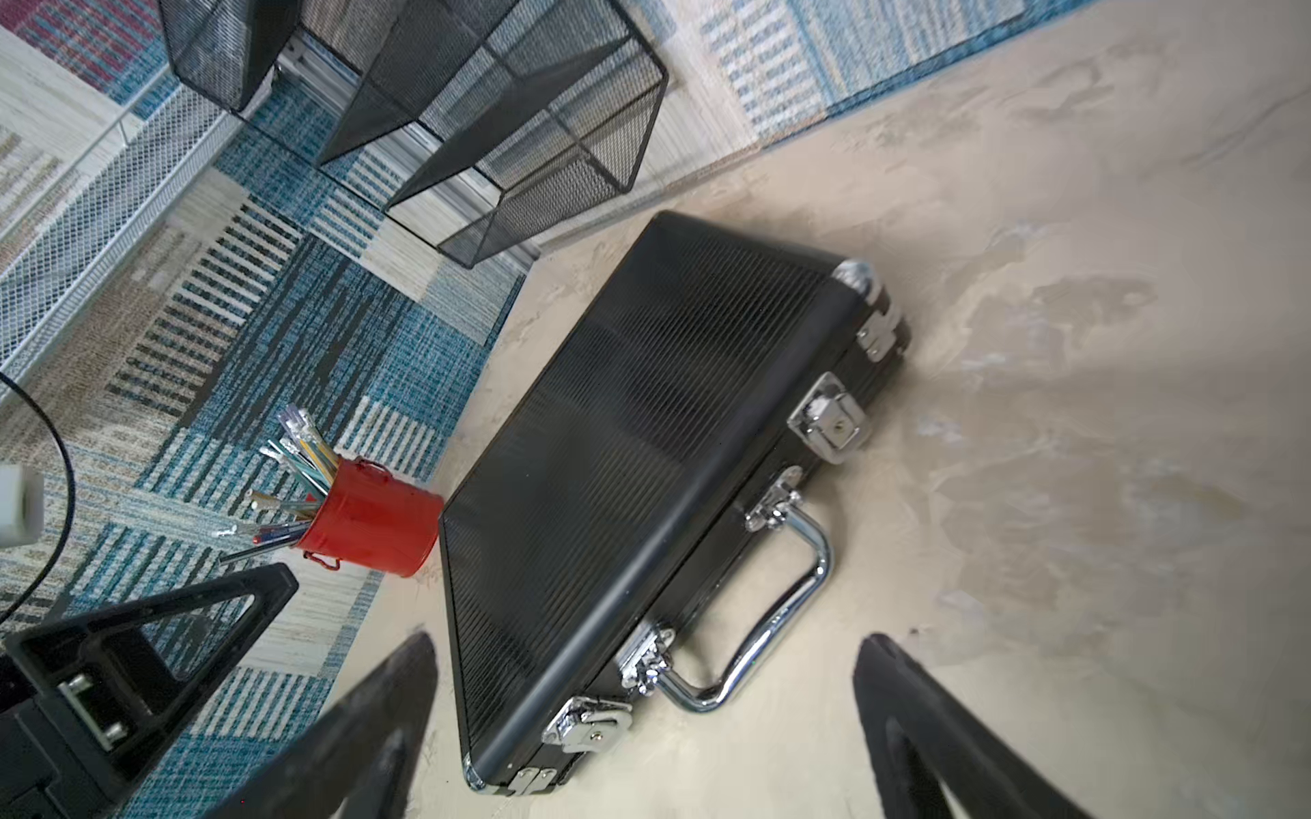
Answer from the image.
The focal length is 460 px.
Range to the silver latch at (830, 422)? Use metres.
about 0.205 metres
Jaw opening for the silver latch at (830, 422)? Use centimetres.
about 2.8 centimetres
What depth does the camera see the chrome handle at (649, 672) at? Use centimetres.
about 22.0 centimetres
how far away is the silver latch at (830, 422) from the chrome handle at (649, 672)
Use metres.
about 0.139 metres
